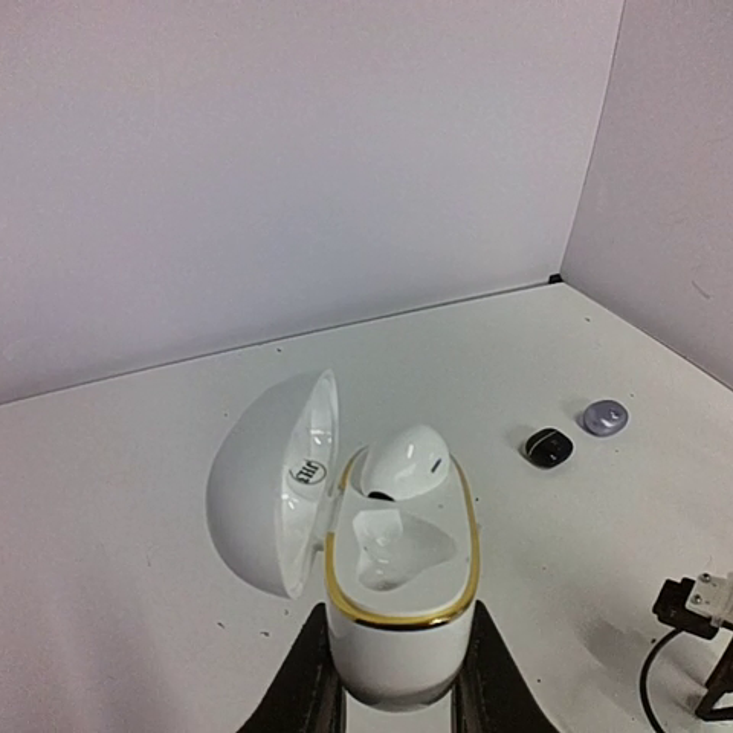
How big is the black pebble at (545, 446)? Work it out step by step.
Actual size ≈ 4.5 cm
Opposite edges: (532, 433), (561, 461)
Apparent size = √((561 − 532)² + (461 − 433)²) = 40 px
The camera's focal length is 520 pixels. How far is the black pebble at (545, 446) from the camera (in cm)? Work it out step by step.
Depth = focal length × actual size / apparent size = 520 × 4.5 / 40 = 58.5 cm
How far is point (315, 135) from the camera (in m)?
0.590
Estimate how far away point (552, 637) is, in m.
0.373
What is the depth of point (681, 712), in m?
0.310
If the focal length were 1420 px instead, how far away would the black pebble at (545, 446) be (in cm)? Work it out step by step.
Depth = focal length × actual size / apparent size = 1420 × 4.5 / 40 = 159.8 cm
